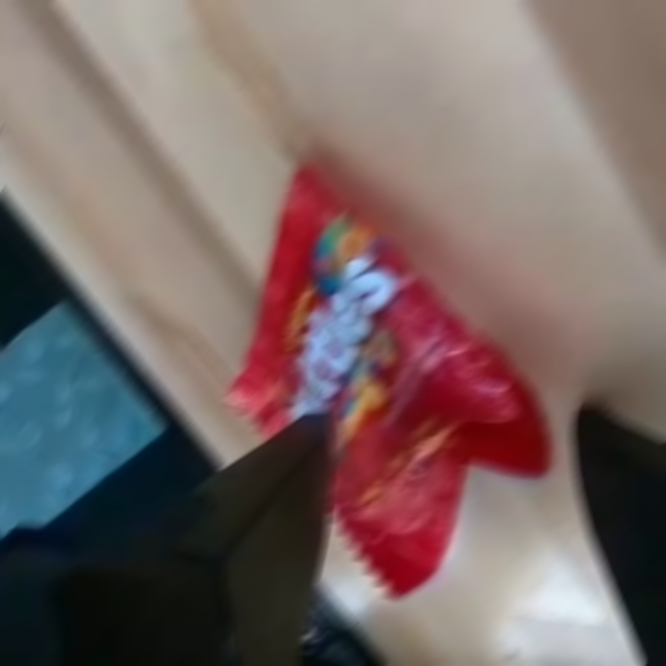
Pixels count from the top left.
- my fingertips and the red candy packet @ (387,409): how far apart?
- 15 millimetres
